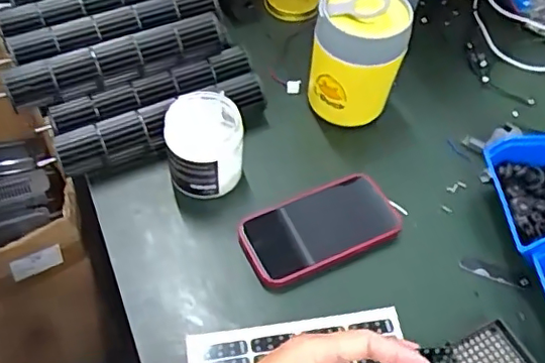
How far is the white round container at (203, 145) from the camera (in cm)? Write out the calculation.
Opposite edges: (203, 91), (203, 199)
True span ≈ 10.8 cm
Apparent span = 199 - 91 = 108 px
Focal length ≈ 580 px
Depth = focal length · true span / apparent span = 580 · 10.8 / 108 = 58.0 cm
